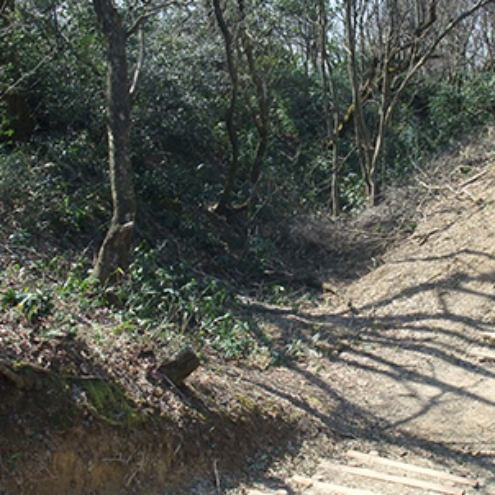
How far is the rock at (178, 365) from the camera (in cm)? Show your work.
Edge pixels: (193, 350), (166, 379)
True size ≈ 27.5 cm
Size in the image = √((193 - 166)² + (379 - 350)²) = 40 px
Focal length ≈ 740 px
Distance from the camera = focal length × true size / size in the image = 740 × 27.5 / 40 = 508.8 cm
